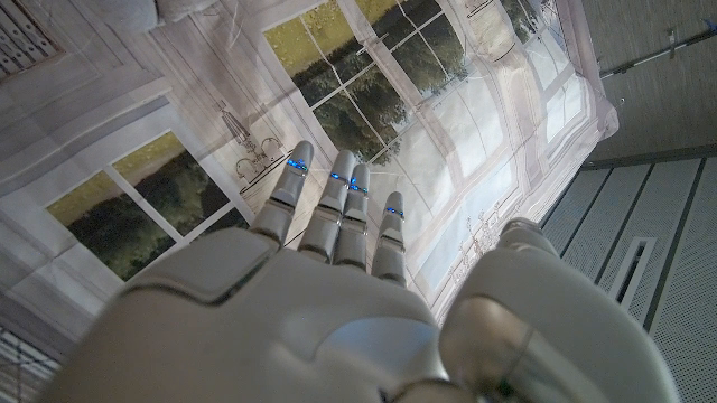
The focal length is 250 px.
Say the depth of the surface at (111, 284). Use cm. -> approximately 33.6 cm
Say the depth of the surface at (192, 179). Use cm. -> approximately 37.2 cm
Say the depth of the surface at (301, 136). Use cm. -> approximately 42.4 cm
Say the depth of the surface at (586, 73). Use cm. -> approximately 87.7 cm
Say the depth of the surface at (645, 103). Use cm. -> approximately 151.5 cm
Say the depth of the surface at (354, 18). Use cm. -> approximately 46.5 cm
